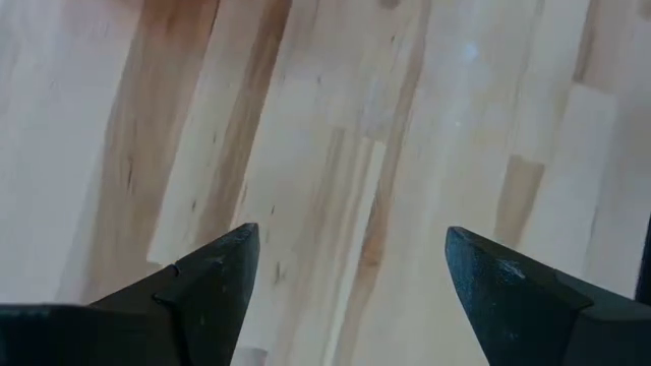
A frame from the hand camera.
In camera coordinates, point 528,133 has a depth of 9.7 inches.
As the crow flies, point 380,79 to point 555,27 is 5.9 inches.
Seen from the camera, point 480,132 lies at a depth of 9.4 inches.
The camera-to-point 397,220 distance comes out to 9.0 inches.
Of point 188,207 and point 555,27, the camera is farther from point 555,27.
